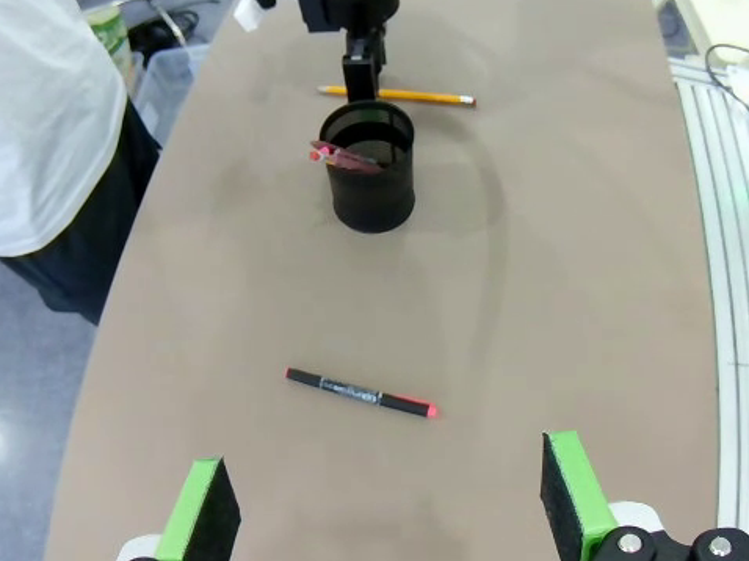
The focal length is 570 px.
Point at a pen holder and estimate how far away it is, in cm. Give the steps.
Pixel: (370, 129)
Edge pixels: (365, 101), (368, 232)
Apparent span = √((368 - 365)² + (232 - 101)²) = 131 px
Actual span ≈ 12.5 cm
Depth = focal length · actual span / apparent span = 570 · 12.5 / 131 = 54.4 cm
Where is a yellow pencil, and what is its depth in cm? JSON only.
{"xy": [461, 101], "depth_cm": 60.7}
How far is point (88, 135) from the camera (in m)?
0.618
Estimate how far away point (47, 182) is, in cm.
57.9
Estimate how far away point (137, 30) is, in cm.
195.1
